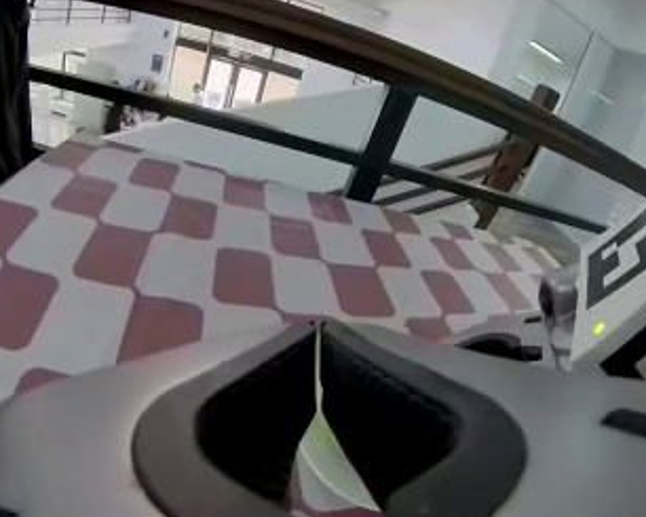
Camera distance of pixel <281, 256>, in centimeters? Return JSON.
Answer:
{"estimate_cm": 39.0}
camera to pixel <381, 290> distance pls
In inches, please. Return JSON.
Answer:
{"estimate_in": 15.8}
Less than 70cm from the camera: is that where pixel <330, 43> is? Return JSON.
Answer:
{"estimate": true}
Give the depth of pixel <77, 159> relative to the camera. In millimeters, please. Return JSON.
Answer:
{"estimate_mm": 374}
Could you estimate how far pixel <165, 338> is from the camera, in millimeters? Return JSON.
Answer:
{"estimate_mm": 257}
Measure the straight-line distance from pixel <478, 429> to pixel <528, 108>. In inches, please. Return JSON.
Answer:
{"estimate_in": 28.8}
